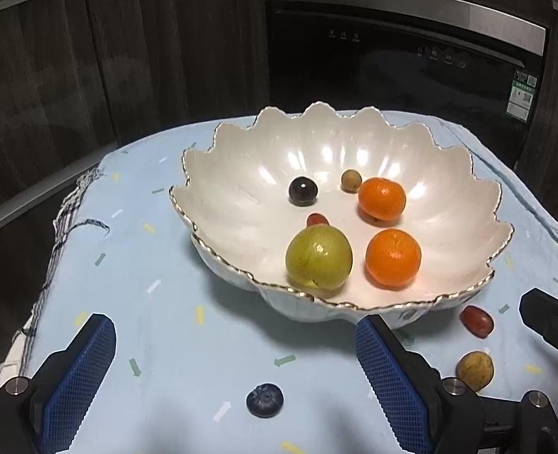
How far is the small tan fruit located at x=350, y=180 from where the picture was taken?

33.4 centimeters

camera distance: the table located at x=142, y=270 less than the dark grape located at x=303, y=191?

Yes

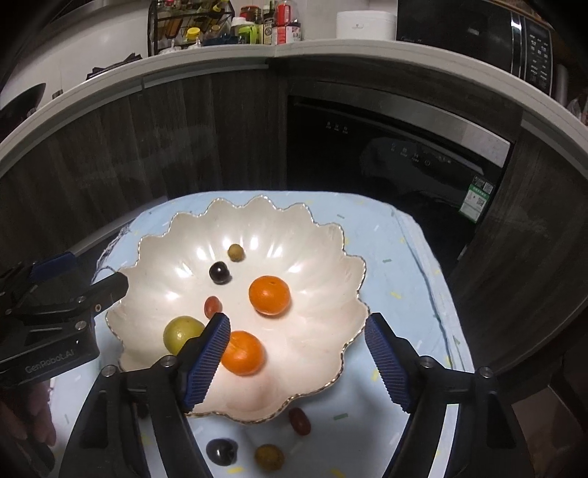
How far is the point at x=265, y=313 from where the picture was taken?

24.1 centimeters

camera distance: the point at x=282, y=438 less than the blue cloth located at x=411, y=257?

Yes

